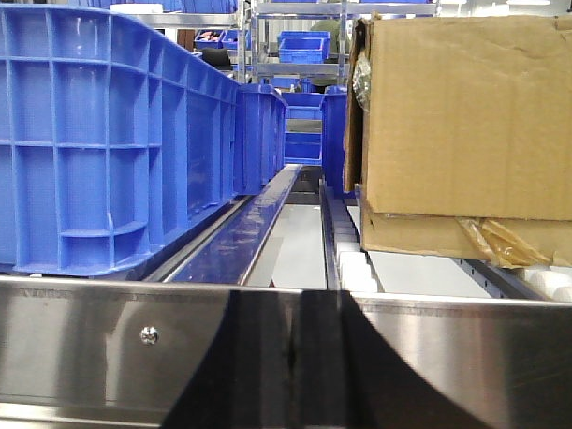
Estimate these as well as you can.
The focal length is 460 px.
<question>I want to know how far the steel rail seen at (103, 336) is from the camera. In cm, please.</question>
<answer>Close to 24.4cm.</answer>
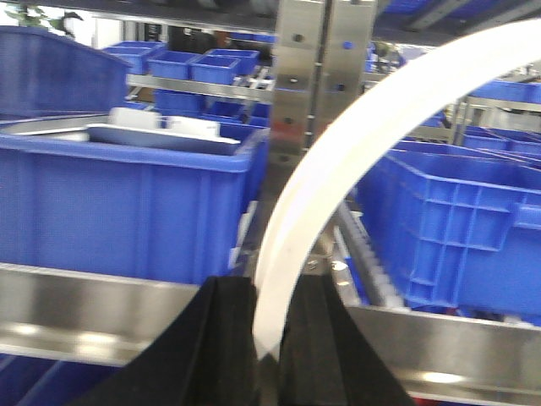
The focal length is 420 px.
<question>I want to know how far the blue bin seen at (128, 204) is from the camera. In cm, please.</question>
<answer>Close to 46.7cm.</answer>
